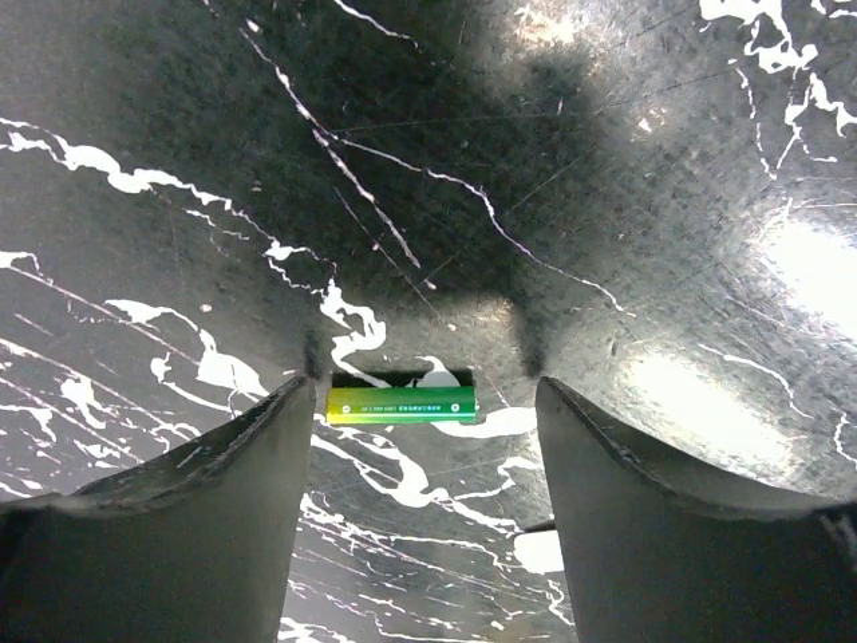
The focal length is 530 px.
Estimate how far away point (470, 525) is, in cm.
19.9
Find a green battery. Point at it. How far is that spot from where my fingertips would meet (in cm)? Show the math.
Where the fingertips would meet: at (427, 395), depth ≈ 14.9 cm
Green battery: at (411, 405), depth ≈ 15.0 cm
Forward = object depth - fingertip depth = 15.0 - 14.9 = 0.1 cm
Right of the fingertips ≈ -0.5 cm
Down from the fingertips ≈ 0.3 cm
Total distance = √(forward² + right² + down²) = √(0.1² + (-0.5)² + 0.3²) = 0.6 cm
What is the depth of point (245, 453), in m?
0.094
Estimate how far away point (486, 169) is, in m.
0.118
